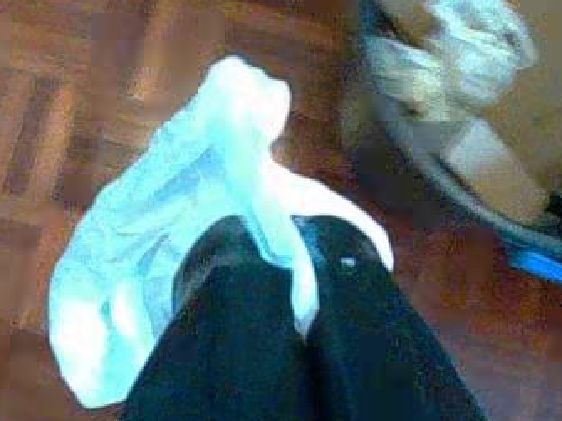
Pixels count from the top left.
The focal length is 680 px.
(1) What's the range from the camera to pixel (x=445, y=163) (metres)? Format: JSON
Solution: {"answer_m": 0.482}
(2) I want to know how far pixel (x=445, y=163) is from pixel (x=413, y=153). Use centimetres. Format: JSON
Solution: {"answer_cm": 7.2}
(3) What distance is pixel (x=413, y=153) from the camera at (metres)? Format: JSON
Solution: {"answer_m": 0.418}
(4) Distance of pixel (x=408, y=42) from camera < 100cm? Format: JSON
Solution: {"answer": true}
